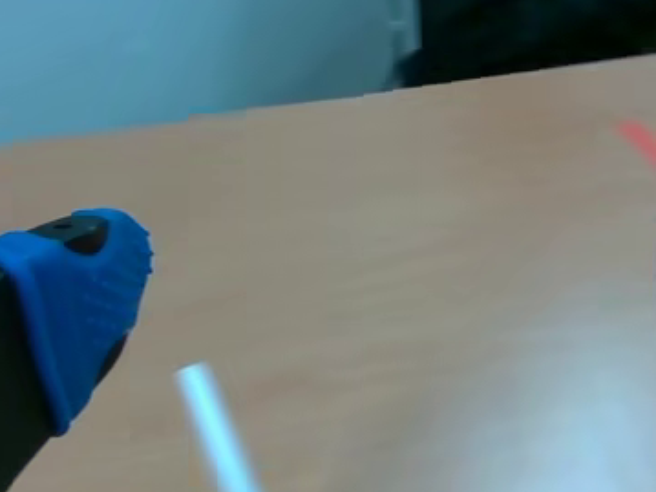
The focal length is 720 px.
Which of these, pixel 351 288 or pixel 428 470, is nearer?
pixel 428 470

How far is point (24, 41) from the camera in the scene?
77.2 cm

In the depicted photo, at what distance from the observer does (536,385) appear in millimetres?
353

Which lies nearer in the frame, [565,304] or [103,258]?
[103,258]

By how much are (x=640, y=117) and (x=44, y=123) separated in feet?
2.152

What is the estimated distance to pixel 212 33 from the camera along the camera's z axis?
36.71 inches

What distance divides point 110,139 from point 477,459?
0.343 meters

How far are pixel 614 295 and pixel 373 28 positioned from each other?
76.7 cm

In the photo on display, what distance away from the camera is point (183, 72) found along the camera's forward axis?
0.938m

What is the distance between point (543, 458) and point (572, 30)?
0.553m

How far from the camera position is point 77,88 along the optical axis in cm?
85.2

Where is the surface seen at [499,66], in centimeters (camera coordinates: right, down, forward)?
(19.1, -19.9, 77.9)

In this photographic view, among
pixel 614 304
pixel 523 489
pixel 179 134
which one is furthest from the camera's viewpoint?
pixel 179 134

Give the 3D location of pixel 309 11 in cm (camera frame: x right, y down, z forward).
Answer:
(-2.5, -33.0, 100.0)

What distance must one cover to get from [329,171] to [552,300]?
174mm

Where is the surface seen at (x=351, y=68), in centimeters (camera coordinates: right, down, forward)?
(3.7, -27.3, 109.3)

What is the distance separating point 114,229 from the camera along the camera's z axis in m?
0.104

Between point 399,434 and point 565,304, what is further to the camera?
point 565,304

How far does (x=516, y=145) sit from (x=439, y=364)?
0.200 meters

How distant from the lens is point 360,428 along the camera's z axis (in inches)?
13.42

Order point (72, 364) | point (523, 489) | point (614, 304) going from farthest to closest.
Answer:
1. point (614, 304)
2. point (523, 489)
3. point (72, 364)

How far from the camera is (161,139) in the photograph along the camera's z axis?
0.518 meters

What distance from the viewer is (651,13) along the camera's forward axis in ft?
2.409
